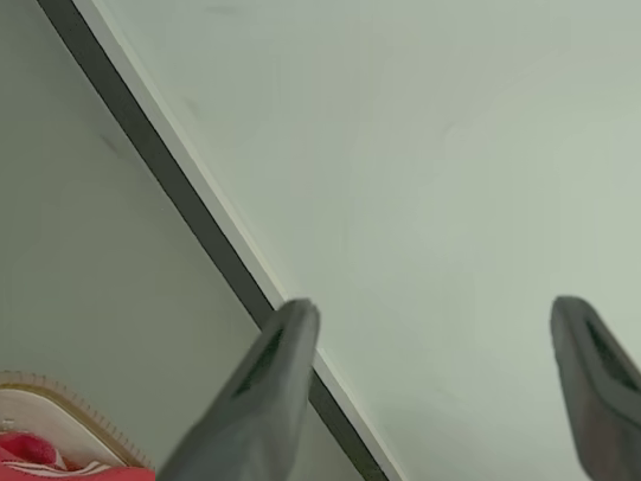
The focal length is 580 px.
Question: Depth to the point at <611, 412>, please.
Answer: 0.073 m

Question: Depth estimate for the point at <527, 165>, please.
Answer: 0.625 m

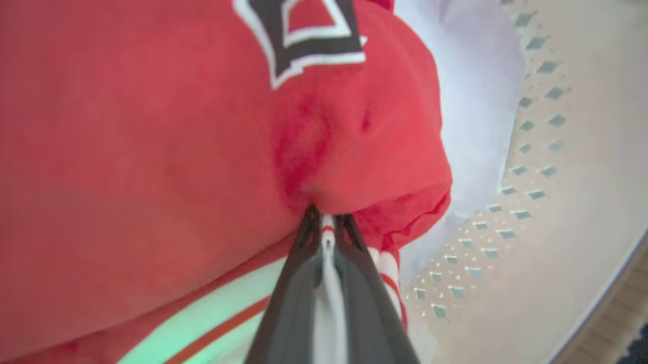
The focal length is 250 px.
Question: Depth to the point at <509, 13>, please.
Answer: 0.112 m

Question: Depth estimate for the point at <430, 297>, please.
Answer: 0.119 m

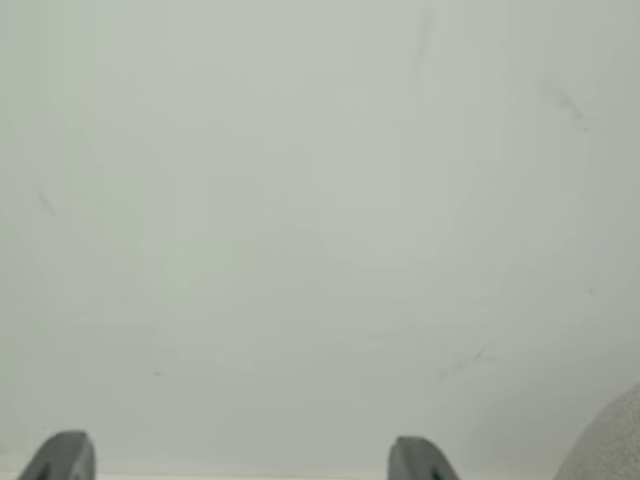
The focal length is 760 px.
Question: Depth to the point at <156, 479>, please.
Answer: 0.761 m

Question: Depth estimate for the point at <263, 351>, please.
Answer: 0.697 m

